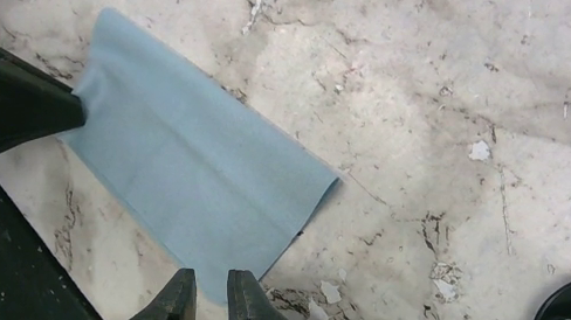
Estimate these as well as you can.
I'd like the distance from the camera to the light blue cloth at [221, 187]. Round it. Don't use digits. nineteen centimetres
